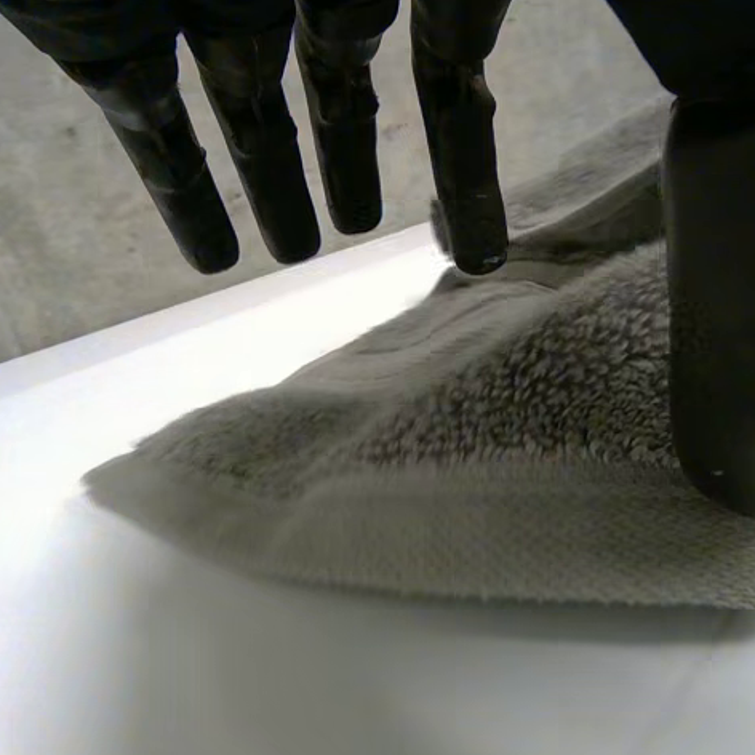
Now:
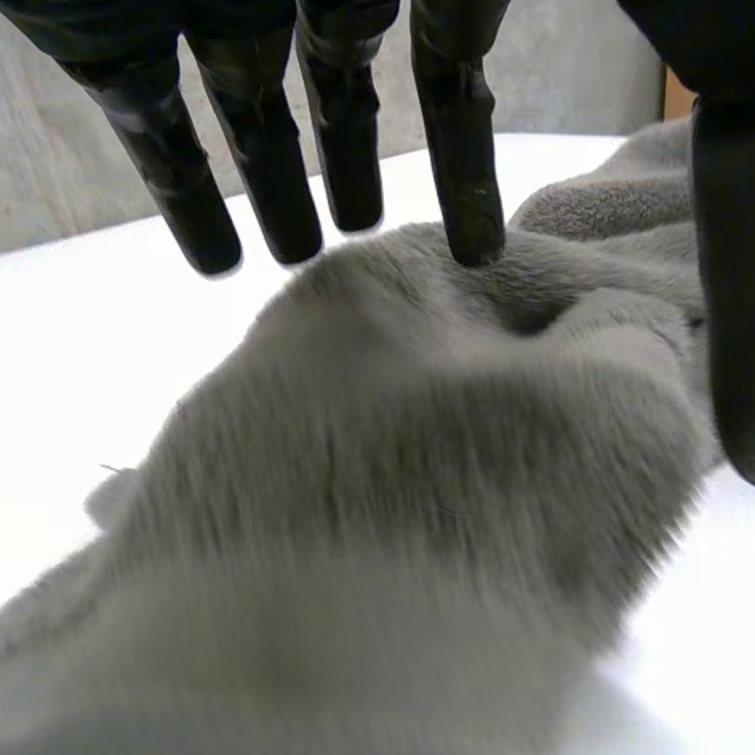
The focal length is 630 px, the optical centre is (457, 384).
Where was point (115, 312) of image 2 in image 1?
[21, 470]
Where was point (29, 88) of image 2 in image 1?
out of view
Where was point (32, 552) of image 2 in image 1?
out of view
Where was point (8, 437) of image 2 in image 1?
out of view
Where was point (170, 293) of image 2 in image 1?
[114, 429]
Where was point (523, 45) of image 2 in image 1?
[564, 83]
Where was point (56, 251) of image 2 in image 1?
out of view
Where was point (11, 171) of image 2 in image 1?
out of view
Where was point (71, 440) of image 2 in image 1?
out of view
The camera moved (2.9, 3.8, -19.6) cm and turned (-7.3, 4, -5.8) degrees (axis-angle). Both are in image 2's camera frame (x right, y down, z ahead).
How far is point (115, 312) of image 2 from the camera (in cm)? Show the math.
Same point in image 1: (21, 470)
Lens distortion: small
Corrected for the turn = (21, 470) rotated by (7.3, -4, 5.8) degrees = (-48, 343)
Shift in x = -48 - 115 = -163 px
Pixels from centre = -48 - 457 = -505 px
Depth = (focal length * move right - pixels from centre * move ahead) / shift = (630 * 2.9 - (-505) * (-19.6)) / (-163) = (1827 - 9898) / (-163) = -8071 / (-163) = 49.5 cm
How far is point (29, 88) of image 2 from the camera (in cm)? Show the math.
Same point in image 1: out of view, so can't triangulate
Depth ~ 58.3 cm
